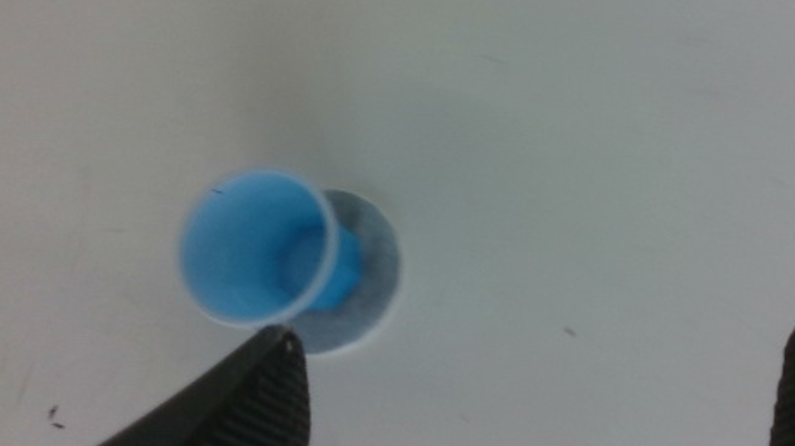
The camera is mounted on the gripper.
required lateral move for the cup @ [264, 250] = Left
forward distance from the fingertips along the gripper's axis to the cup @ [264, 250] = 25.5 centimetres
